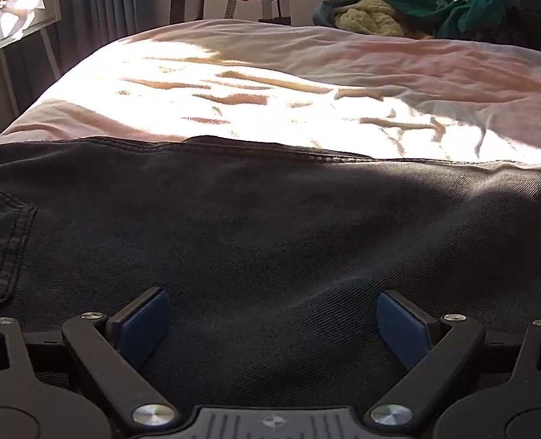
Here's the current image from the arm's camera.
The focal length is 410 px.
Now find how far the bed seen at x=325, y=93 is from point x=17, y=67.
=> ~189.5 centimeters
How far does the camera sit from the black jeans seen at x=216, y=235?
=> ~22.2 centimeters
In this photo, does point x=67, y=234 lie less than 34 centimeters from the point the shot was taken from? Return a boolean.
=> true
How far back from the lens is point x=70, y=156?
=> ~25.5 centimeters
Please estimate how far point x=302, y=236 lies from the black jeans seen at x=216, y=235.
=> ~4.6 centimeters
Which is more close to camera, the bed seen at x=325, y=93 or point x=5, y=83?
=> the bed seen at x=325, y=93
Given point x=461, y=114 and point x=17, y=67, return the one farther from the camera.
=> point x=17, y=67
